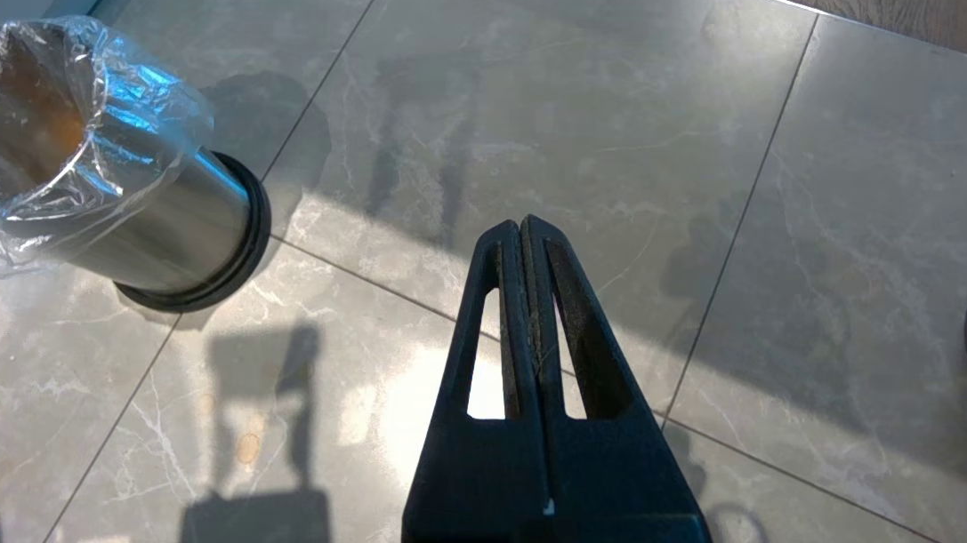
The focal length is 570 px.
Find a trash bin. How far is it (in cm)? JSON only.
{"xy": [63, 171], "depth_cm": 46.7}
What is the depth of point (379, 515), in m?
0.641
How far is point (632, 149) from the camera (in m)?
0.730
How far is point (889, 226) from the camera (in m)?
0.672
